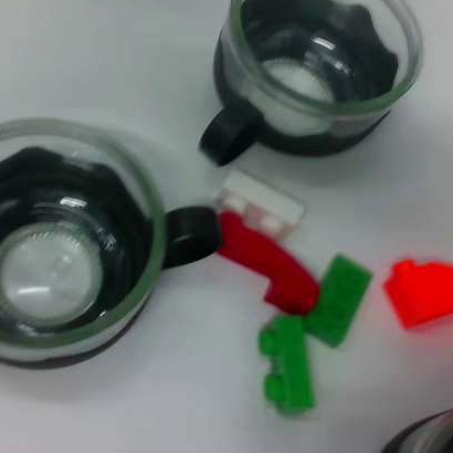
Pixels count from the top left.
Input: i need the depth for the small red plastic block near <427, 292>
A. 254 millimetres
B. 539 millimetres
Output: A. 254 millimetres
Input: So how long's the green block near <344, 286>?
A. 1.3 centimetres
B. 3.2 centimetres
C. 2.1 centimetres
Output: B. 3.2 centimetres
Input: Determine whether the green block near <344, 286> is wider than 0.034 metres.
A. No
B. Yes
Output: A. No
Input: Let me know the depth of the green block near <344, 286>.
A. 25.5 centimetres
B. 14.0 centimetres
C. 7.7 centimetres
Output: A. 25.5 centimetres
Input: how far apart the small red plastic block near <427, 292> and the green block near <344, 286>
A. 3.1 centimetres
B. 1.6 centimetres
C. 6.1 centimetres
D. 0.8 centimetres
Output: A. 3.1 centimetres
